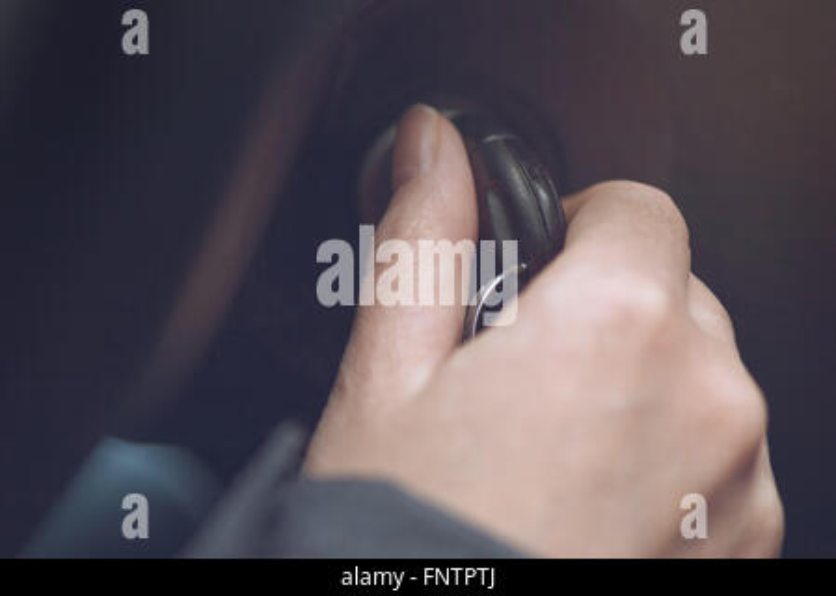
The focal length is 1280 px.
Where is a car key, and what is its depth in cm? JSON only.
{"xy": [509, 205], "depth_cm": 31.9}
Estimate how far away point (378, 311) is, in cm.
29.5
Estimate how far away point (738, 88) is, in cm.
33.7
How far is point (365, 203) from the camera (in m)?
0.349
